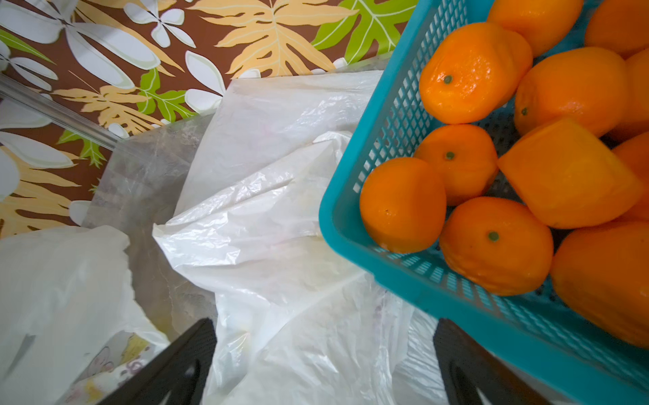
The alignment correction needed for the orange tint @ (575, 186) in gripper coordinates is 0.158 m to the right and 0.032 m up.
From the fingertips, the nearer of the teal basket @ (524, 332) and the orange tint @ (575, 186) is the teal basket.
